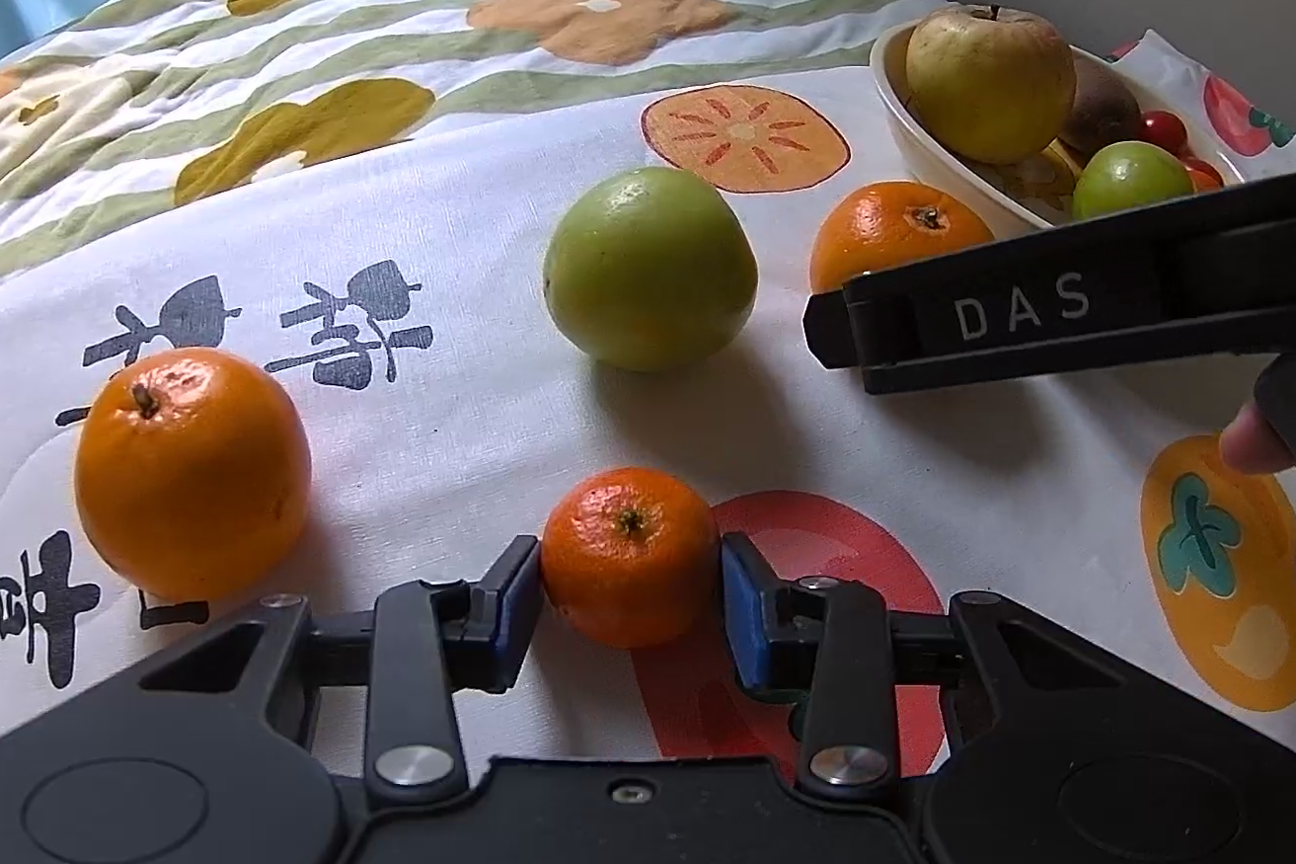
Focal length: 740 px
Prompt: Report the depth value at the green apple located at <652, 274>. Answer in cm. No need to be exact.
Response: 17 cm

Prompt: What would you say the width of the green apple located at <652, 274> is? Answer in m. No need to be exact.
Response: 0.05 m

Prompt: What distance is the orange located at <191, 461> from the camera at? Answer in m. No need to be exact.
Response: 0.13 m

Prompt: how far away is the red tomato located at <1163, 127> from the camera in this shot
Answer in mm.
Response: 266 mm

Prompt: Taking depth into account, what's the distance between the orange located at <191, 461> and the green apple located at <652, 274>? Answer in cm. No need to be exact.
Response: 11 cm

